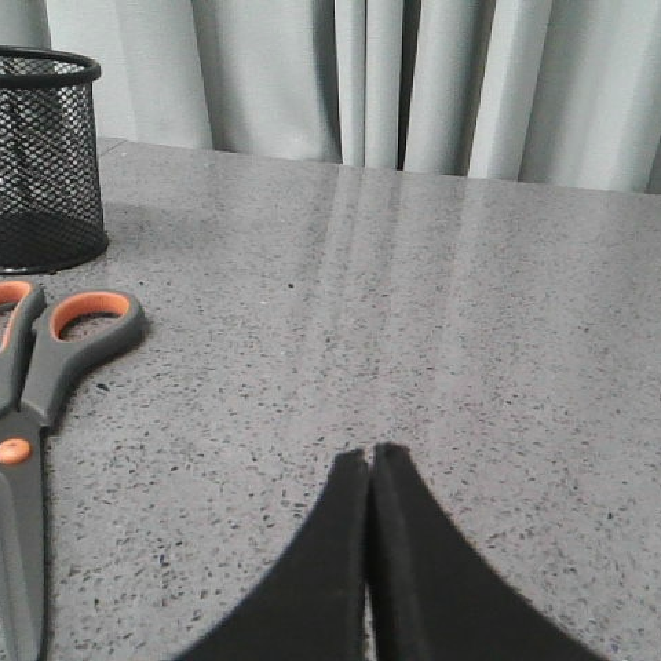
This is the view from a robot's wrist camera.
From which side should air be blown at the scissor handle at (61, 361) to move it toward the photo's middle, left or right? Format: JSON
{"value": "left"}
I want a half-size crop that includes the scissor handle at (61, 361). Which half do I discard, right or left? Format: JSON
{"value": "right"}
